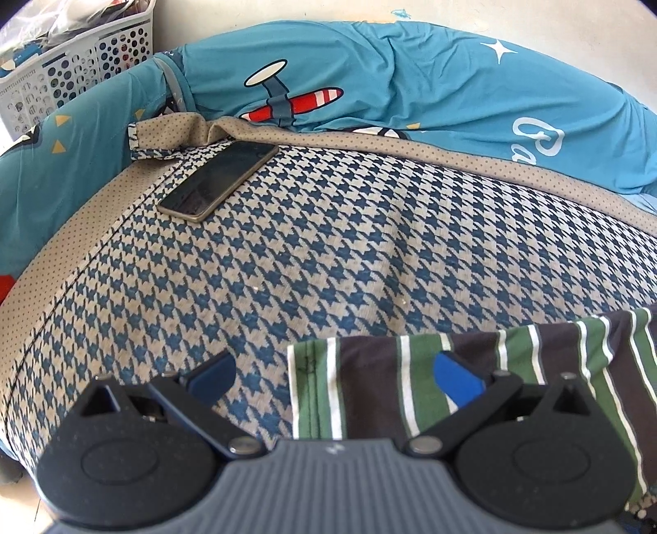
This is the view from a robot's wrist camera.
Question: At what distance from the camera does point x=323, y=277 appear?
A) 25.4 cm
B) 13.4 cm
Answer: A) 25.4 cm

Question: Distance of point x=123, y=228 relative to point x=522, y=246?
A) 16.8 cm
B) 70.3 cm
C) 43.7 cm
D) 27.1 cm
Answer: C) 43.7 cm

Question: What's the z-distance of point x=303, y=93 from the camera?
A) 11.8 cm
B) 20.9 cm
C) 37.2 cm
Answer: C) 37.2 cm

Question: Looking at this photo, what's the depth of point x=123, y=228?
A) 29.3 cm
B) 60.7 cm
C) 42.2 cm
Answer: A) 29.3 cm

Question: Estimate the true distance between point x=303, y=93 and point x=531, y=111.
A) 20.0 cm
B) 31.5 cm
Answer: B) 31.5 cm

